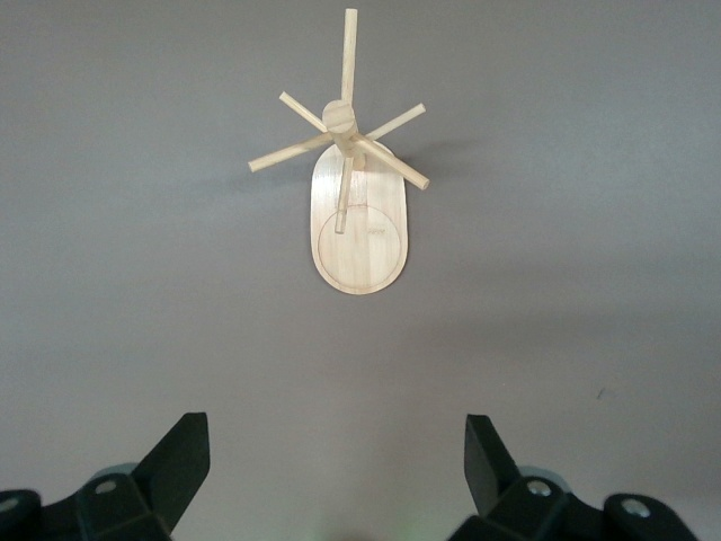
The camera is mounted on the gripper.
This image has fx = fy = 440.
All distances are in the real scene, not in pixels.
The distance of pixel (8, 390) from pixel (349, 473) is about 55.8 centimetres.
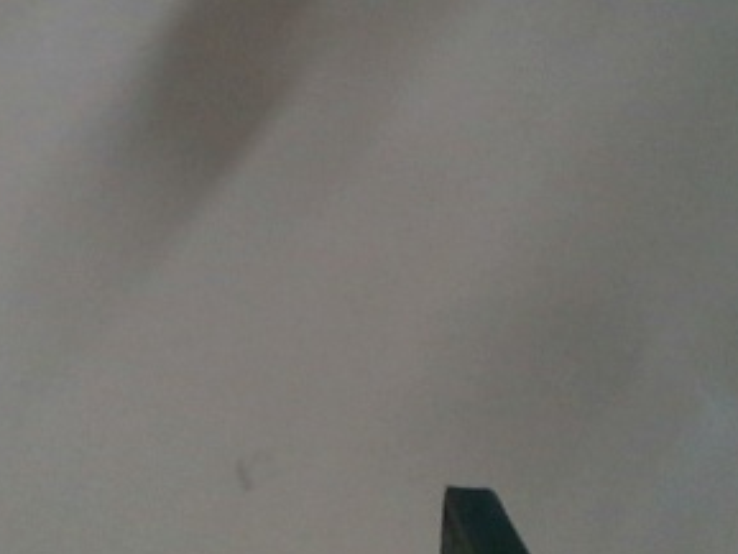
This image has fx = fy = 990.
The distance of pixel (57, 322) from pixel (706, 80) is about 48.0 centimetres.
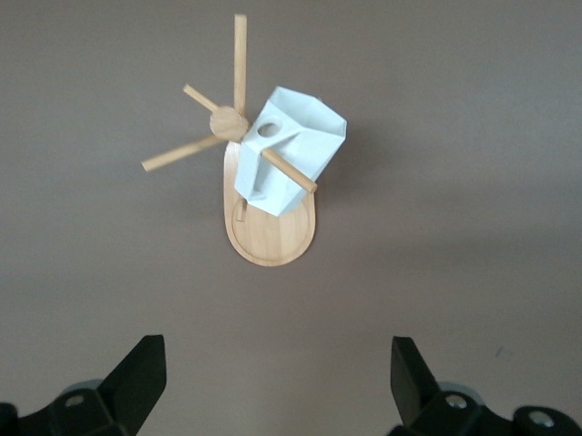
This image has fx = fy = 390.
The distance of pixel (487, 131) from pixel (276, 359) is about 48.8 centimetres.
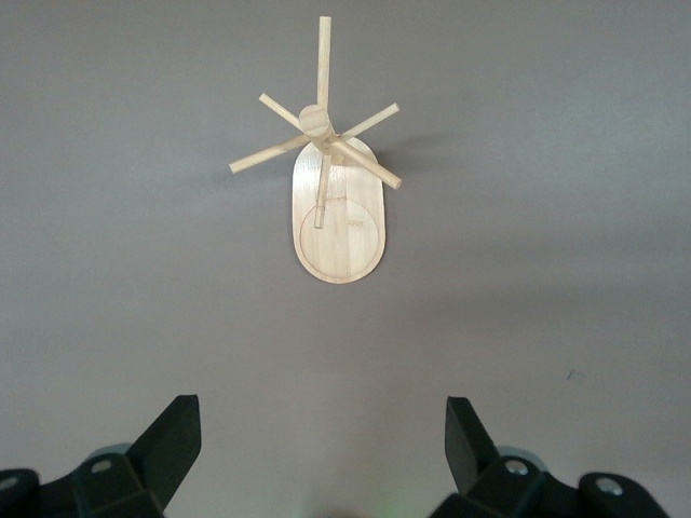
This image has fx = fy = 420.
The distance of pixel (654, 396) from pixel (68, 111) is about 101.2 centimetres.
